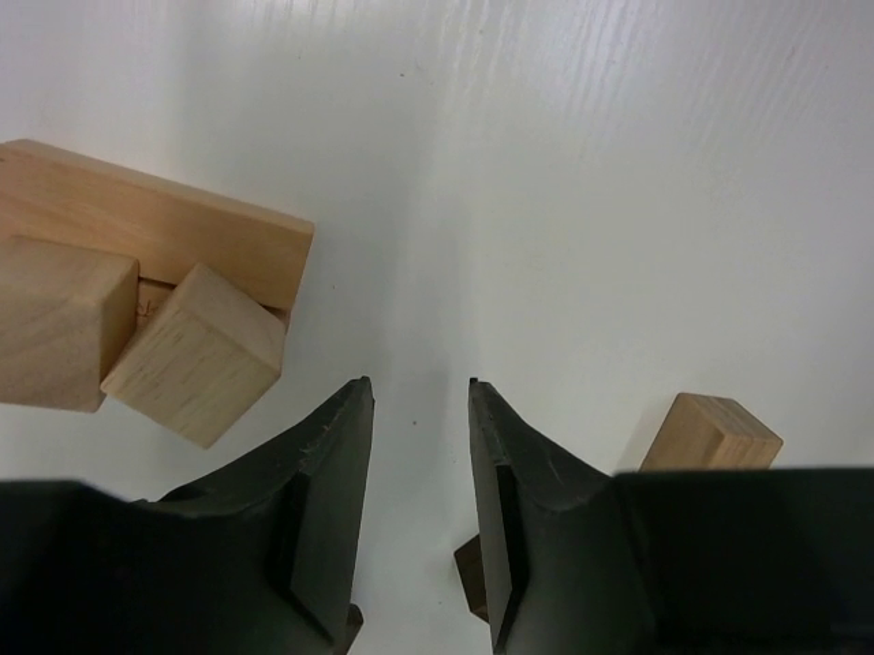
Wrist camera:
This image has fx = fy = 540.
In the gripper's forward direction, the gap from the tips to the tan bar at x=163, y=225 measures 3 centimeters.
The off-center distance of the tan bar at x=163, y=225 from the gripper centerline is 7 centimeters left.
